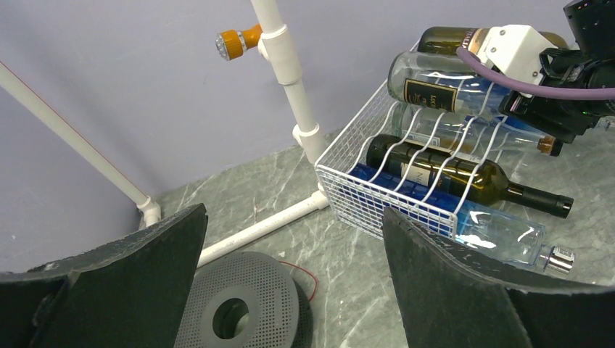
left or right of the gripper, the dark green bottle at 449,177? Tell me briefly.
Right, judging by the image.
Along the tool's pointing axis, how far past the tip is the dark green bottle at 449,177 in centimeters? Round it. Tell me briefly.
20 centimeters forward.
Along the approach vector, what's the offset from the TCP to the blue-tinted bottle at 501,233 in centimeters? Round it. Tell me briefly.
Still 11 centimeters.
